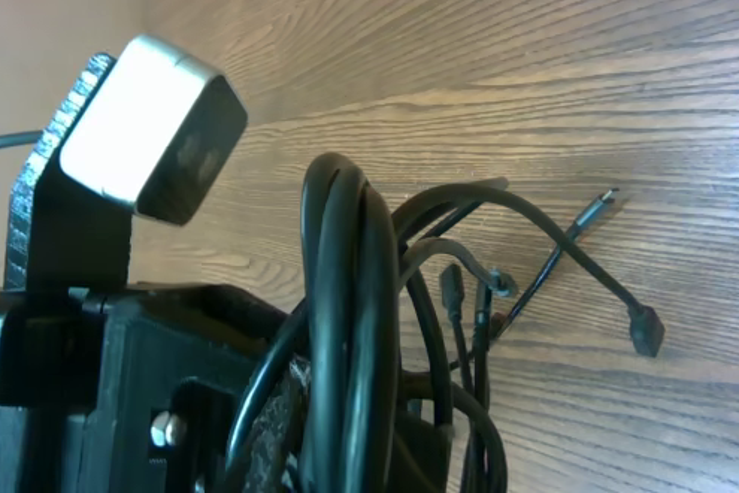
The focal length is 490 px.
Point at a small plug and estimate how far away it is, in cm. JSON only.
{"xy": [648, 329], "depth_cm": 25.9}
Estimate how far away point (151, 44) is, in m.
0.123
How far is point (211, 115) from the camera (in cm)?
13.3
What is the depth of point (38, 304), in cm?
10.2
